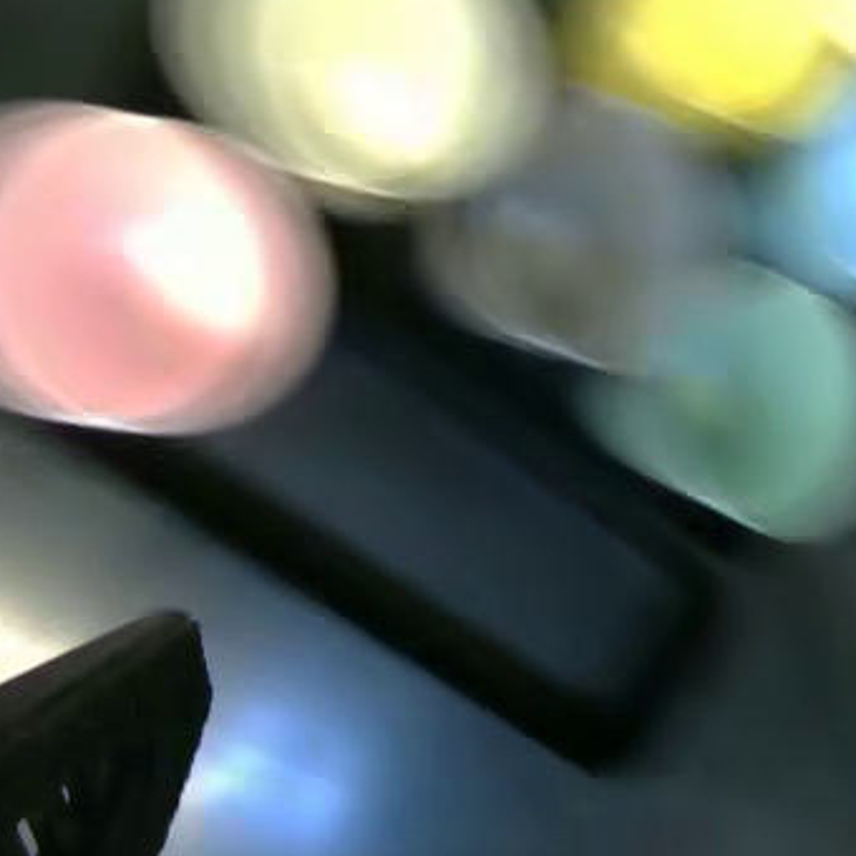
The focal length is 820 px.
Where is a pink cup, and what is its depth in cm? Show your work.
Pixel: (114, 260)
Endpoints: (77, 425), (131, 115)
Span in the image = sqrt((131 - 77)^2 + (425 - 115)^2) = 315 px
Actual span: about 7.5 cm
Distance = focal length * actual span / span in the image = 820 * 7.5 / 315 = 19.5 cm
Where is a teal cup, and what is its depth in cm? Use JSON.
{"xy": [754, 404], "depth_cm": 25.6}
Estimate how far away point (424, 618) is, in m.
0.297
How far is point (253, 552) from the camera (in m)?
0.276
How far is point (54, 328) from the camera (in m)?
0.187
